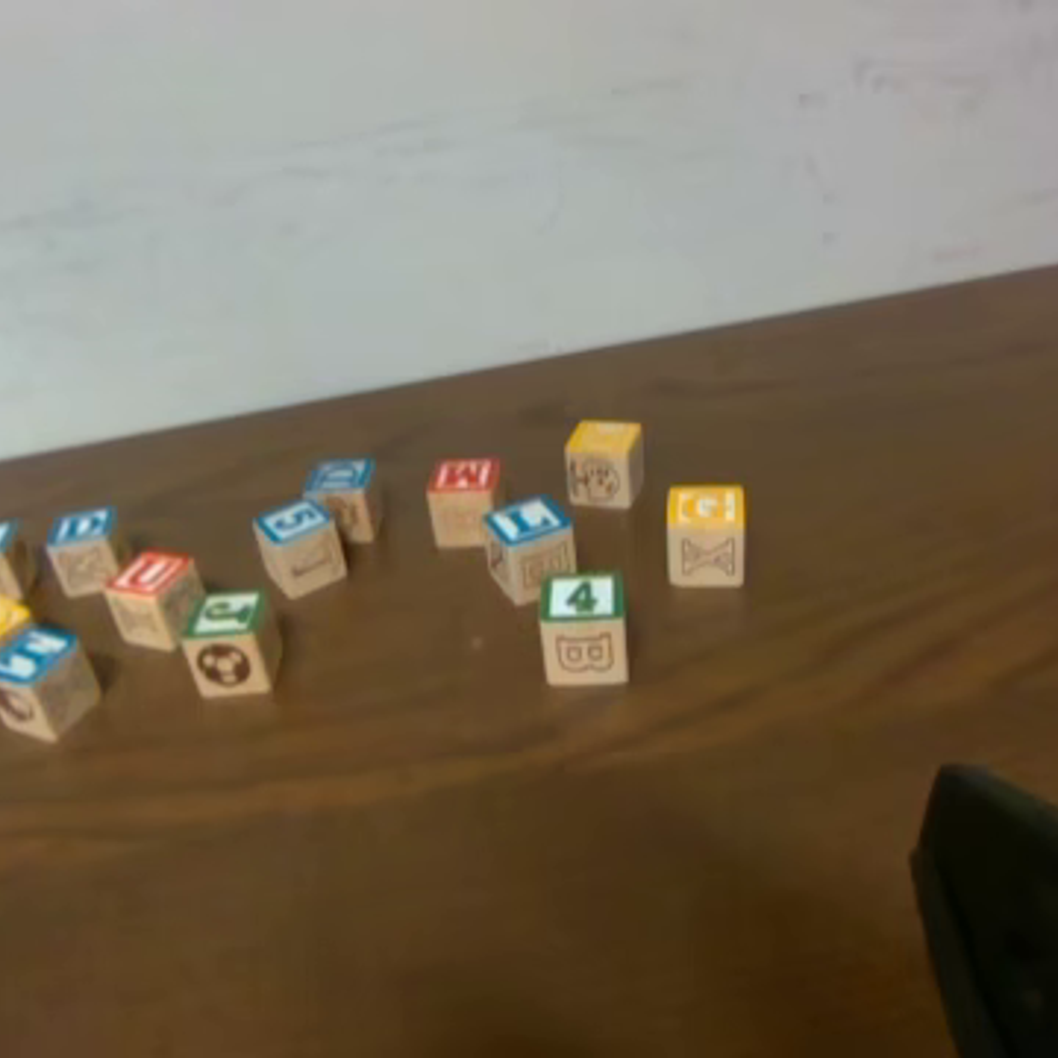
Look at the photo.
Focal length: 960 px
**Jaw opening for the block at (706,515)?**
0.029 meters.

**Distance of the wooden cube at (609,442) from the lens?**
0.446 meters.

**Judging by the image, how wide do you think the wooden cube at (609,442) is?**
0.034 meters.

